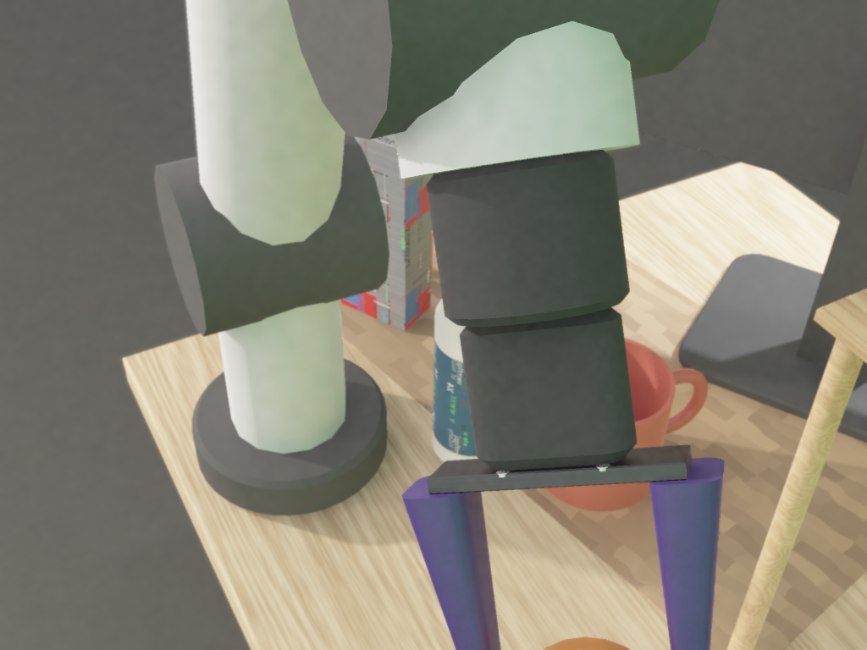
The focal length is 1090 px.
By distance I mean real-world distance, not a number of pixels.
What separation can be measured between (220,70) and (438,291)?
426 mm

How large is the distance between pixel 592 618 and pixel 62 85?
2269 mm

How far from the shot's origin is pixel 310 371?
0.694 meters

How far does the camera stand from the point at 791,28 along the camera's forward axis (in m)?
0.729

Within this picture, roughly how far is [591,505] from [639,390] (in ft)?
0.292

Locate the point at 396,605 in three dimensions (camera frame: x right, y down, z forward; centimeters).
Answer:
(-2.3, 17.6, 68.7)

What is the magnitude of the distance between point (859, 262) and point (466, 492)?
504 mm

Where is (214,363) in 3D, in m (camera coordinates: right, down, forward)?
(-0.170, 0.030, 0.849)

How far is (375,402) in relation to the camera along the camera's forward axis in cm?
77.1

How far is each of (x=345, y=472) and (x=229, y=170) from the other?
0.244 metres

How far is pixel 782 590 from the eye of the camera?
698 millimetres

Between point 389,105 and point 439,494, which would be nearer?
point 389,105

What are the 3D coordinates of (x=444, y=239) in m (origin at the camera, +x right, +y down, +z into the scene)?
(0.003, -0.027, 0.351)

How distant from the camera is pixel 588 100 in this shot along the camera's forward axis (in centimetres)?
32.7

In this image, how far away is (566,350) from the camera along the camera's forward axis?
0.355 meters

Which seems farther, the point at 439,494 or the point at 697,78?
the point at 697,78

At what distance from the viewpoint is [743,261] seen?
3.071ft

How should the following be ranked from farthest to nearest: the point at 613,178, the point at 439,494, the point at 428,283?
the point at 428,283 > the point at 439,494 > the point at 613,178

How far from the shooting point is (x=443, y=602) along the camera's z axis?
1.255 feet

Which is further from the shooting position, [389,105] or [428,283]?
[428,283]

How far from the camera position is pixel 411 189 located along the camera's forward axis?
31.23 inches

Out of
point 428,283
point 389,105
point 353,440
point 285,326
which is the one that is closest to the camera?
point 389,105

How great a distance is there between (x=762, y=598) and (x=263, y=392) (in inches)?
12.73
